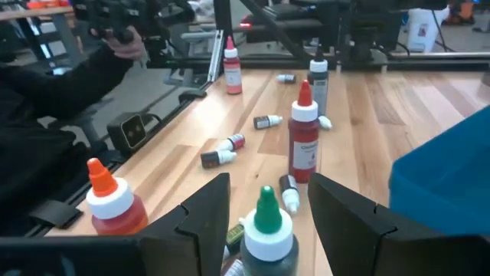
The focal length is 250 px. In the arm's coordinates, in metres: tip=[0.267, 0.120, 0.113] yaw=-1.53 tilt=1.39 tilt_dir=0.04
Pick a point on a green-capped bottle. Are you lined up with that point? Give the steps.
Green-capped bottle: at (267, 231)
Spot straight below the gripper: (268, 236)
Offset right in the picture ≈ 0.000 m
Offset up in the picture ≈ 0.002 m
Picture right, in the arm's axes = (cos(yaw), sin(yaw)) = (cos(-1.53), sin(-1.53)) = (0.041, -0.999)
Picture up, in the arm's axes = (-sin(yaw), cos(yaw)) = (0.999, 0.041)
Move = offset right * picture right + offset up * picture up = 0.000 * (0.041, -0.999) + 0.002 * (0.999, 0.041) = (0.002, 0.000) m
Target = tip + move = (0.267, 0.120) + (0.002, 0.000) = (0.269, 0.120) m
Length of the move = sqrt(0.002^2 + 0.000^2) = 0.002 m
Lined up (within 0.02 m)? 0.002 < 0.02, so yes
